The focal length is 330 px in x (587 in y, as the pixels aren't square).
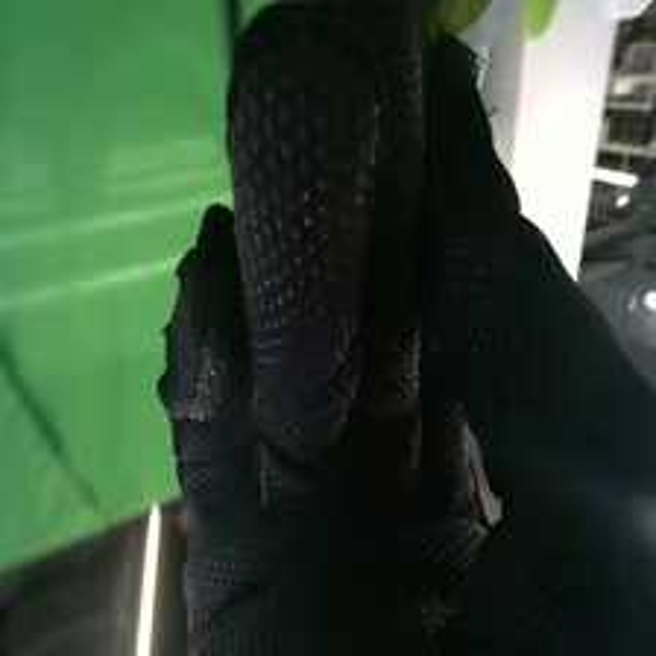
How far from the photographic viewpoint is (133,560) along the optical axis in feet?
7.004

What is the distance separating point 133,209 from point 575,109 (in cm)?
294.8

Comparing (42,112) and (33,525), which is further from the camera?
(33,525)

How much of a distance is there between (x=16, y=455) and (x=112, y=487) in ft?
0.909

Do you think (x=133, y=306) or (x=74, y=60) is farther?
(x=133, y=306)

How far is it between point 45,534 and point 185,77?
3.316ft

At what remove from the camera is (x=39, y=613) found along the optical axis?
198.4cm

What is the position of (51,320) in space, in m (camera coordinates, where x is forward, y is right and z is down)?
(1.031, -0.881, -0.009)

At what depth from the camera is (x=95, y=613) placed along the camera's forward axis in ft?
6.535

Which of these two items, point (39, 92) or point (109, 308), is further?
point (109, 308)

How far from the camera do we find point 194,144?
1070 millimetres

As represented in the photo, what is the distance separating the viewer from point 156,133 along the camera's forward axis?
1.022 metres

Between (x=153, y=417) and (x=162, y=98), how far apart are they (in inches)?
24.81

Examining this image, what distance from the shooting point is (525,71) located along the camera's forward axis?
2.198 meters

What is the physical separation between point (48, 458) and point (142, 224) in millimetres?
554

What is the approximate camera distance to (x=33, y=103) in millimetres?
901

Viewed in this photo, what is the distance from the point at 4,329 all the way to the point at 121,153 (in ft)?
1.502

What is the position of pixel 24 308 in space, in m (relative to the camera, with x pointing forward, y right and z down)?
(0.999, -0.933, -0.029)

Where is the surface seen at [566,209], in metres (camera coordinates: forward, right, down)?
(2.685, 1.927, -0.537)

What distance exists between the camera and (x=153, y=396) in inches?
47.03

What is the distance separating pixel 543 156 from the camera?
8.012 feet
